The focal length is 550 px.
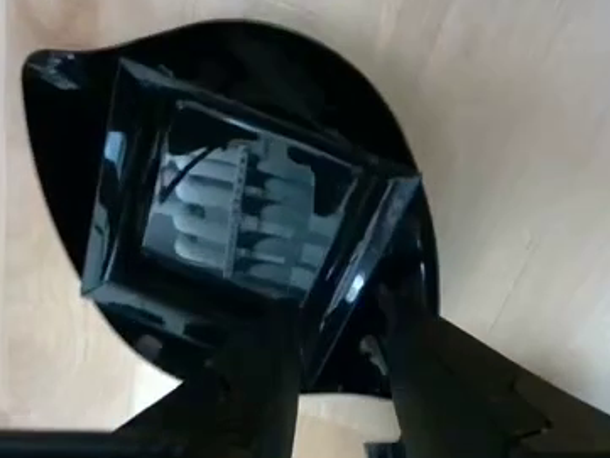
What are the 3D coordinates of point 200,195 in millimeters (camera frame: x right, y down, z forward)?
(-23, -7, 119)

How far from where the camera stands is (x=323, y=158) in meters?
0.113

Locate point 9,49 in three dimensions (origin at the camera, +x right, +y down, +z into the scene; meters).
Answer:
(-0.074, -0.045, 0.132)

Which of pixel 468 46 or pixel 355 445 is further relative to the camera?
pixel 355 445

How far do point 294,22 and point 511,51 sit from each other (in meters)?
0.045

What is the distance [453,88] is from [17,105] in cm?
10.8

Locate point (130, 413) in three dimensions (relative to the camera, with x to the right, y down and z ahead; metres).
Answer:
(-0.058, 0.061, 0.180)

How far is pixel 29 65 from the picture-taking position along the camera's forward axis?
125 millimetres

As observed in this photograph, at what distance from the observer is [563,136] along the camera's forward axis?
0.388ft

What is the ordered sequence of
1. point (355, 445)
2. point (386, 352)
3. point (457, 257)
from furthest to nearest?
1. point (355, 445)
2. point (457, 257)
3. point (386, 352)

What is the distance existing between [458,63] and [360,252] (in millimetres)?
45

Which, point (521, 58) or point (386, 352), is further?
point (521, 58)

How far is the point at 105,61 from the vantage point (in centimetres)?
12.0

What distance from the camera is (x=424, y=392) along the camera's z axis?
7.7cm

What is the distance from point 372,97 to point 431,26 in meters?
0.018

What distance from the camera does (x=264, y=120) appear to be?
0.372 feet

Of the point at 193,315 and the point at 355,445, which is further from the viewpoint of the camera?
the point at 355,445

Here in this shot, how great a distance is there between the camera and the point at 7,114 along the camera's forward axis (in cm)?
14.0

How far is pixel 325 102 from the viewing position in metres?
0.116

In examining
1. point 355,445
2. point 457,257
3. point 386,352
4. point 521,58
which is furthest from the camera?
point 355,445

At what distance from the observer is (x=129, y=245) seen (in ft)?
0.414

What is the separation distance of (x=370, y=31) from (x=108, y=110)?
0.060 meters
